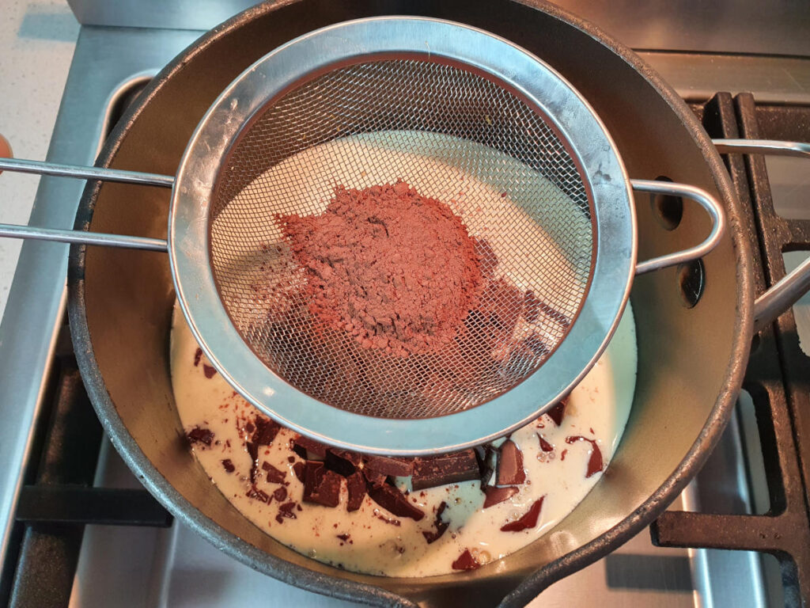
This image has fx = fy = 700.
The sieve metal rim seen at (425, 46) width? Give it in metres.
0.136 metres
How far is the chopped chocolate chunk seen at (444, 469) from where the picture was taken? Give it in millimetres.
I'd estimate 242 millimetres.
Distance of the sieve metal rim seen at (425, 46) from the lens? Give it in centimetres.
Around 21.9 centimetres.
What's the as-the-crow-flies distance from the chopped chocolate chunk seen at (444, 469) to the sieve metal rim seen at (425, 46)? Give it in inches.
Approximately 5.5 inches.
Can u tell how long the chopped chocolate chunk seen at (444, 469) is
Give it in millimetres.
Roughly 22 millimetres.
